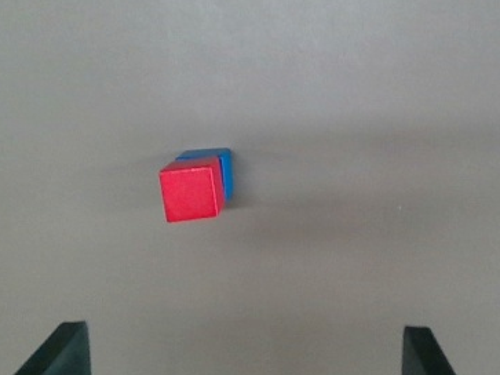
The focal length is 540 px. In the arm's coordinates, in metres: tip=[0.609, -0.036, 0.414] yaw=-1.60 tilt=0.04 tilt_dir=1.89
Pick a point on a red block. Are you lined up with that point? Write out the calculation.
Red block: pixel (189, 192)
Where the gripper would land: (285, 148)
Gap right in the picture: about -0.085 m
Gap up in the picture: about -0.026 m
Picture right, in the arm's axes = (cos(yaw), sin(yaw)) = (cos(-1.60), sin(-1.60)) = (-0.029, -1.000)
Picture up, in the arm's axes = (-sin(yaw), cos(yaw)) = (1.000, -0.029)
Move = gap right * picture right + gap up * picture up = -0.085 * (-0.029, -1.000) + (-0.026) * (1.000, -0.029) = (-0.024, 0.086) m
Goal = tip + move = (0.609, -0.036) + (-0.024, 0.086) = (0.585, 0.050) m
Distance to move = sqrt((-0.024)^2 + 0.086^2) = 0.089 m
Lined up (within 0.02 m)? 0.089 >= 0.02, so no
